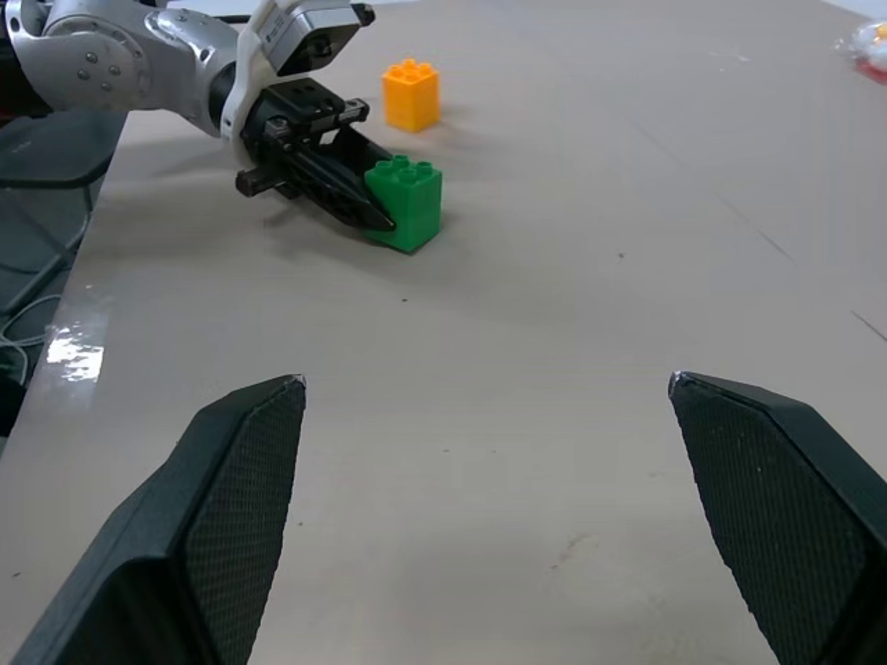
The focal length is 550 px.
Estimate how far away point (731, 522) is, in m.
0.083
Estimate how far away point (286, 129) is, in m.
0.287
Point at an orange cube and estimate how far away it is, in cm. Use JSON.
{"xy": [412, 94], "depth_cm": 38.7}
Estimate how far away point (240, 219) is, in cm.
33.4
